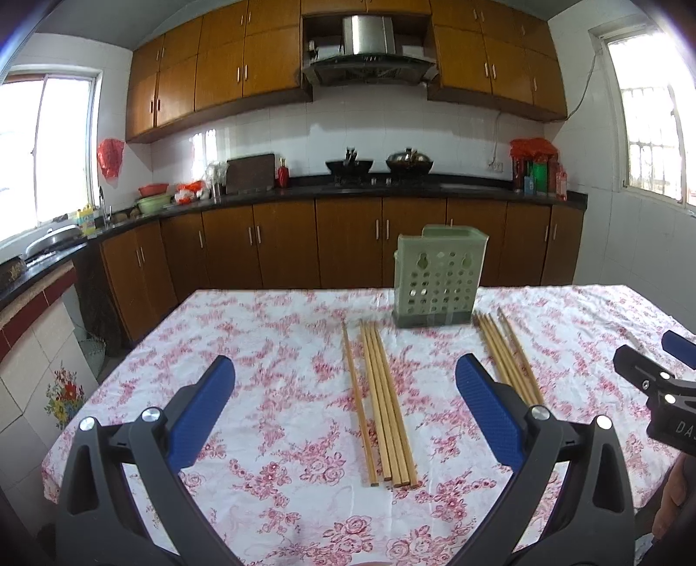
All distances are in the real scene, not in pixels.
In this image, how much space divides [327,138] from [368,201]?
30.27 inches

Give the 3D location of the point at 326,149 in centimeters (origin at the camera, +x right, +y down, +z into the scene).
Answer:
(-15.1, -99.5, 180.9)

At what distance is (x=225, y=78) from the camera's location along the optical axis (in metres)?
1.277

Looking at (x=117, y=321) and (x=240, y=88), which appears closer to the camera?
(x=117, y=321)

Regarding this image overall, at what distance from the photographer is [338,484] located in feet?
0.572

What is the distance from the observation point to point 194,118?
4.961ft

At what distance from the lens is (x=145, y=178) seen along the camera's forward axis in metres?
1.794

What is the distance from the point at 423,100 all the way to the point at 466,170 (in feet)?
2.095

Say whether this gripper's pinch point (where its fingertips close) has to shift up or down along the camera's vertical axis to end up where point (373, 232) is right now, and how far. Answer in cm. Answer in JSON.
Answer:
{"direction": "up", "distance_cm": 32.4}

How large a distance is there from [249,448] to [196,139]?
2416mm

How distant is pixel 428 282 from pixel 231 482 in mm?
338

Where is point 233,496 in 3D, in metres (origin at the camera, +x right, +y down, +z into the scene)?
(-0.093, 0.175, 0.154)

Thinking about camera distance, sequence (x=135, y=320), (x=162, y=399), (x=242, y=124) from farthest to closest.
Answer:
(x=242, y=124)
(x=135, y=320)
(x=162, y=399)

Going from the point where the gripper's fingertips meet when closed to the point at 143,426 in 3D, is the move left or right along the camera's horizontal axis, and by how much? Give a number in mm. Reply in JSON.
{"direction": "left", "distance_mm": 61}

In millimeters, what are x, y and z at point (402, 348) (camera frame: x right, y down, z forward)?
(75, 86, 348)

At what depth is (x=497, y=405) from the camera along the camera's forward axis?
0.247ft

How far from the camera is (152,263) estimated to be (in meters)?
1.440

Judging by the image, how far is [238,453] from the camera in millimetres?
197

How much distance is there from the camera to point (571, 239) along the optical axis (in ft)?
4.540

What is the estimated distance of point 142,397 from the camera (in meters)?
0.241

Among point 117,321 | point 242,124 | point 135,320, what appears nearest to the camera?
point 117,321

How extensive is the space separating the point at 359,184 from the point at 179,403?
1597 mm

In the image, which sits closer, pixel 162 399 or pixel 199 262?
pixel 162 399

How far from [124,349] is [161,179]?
1592 mm

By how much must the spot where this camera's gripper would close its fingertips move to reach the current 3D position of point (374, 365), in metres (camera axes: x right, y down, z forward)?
(0.034, 0.064, 0.182)

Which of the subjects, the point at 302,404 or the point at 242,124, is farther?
the point at 242,124

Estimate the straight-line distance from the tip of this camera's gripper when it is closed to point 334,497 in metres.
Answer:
0.138
